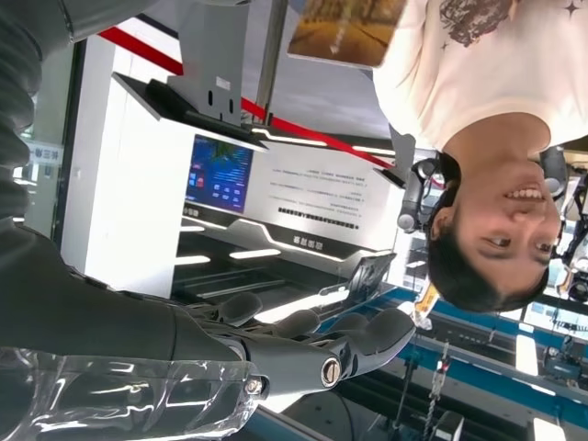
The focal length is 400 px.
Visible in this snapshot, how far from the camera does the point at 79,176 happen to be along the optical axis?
3301mm

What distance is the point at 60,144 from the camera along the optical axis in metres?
3.378

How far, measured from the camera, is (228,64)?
1.369 metres

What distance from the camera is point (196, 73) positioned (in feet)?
4.275
